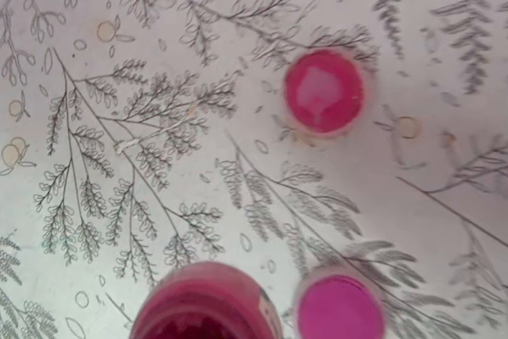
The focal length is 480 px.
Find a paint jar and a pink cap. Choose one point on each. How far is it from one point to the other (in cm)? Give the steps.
Paint jar: pixel (324, 80), depth ~ 18.6 cm
Pink cap: pixel (339, 304), depth ~ 17.5 cm
Offset across the image ~ 7.6 cm
Depth offset = 18.6 - 17.5 = 1.1 cm
Distance = sqrt(offset across the image**2 + depth offset**2) = sqrt(7.6**2 + 1.1**2) = 7.7 cm
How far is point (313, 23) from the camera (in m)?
0.200
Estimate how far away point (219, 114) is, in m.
0.202
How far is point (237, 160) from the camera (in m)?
0.198
